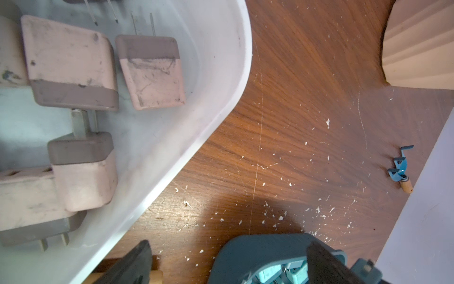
Prompt: To center the gripper on the white plastic tray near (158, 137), go left or right?
Response: left

Prompt: What is the depth gap between the gripper fingertips and the white plastic tray, along the approach direction only, in inches? Round it.
Response: 3 in

Prompt: To center the gripper's aim on the white plastic tray, which vertical direction in the camera picture?
Response: up

